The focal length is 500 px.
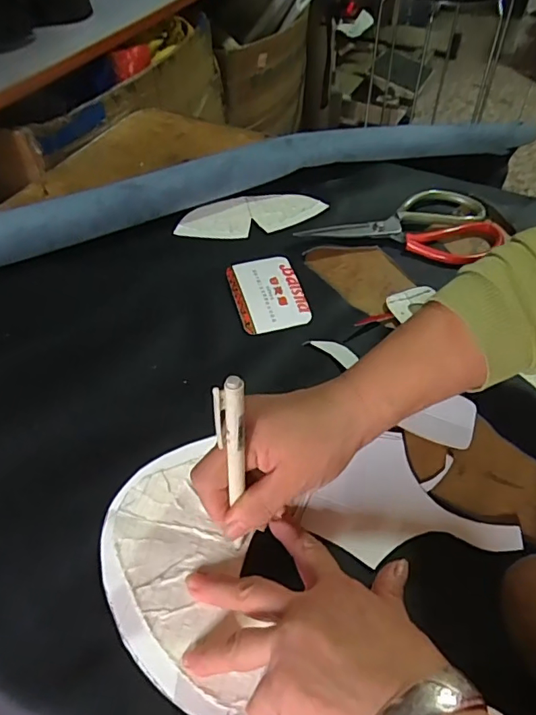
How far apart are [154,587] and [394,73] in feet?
6.537

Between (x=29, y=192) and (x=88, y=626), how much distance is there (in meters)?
0.467

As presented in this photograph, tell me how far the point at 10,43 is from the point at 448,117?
1.654 m

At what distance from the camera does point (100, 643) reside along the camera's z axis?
28.0 cm

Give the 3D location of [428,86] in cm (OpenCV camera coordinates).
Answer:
(62.2, -105.2, 189.6)

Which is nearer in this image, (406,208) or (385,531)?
(385,531)

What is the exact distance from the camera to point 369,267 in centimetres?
48.2

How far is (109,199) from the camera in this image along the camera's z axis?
0.473m

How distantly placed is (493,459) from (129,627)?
262mm

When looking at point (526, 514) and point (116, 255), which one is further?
point (116, 255)

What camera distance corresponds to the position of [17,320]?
432 millimetres

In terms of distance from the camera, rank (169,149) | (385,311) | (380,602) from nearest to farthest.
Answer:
1. (380,602)
2. (385,311)
3. (169,149)

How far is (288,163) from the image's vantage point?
0.538 meters

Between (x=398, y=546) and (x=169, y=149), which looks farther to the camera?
(x=169, y=149)

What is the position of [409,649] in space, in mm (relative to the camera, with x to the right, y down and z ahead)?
(61, 127, 218)

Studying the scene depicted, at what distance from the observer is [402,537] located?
0.317 m

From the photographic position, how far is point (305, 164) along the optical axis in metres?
0.545

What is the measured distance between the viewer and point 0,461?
0.354m

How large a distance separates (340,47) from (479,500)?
1.358m

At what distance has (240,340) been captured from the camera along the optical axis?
423 mm

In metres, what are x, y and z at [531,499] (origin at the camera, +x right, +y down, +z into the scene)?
(0.177, 0.095, 0.336)

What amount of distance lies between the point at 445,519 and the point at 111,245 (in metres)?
0.392

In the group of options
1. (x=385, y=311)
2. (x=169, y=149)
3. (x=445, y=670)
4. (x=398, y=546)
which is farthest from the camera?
(x=169, y=149)
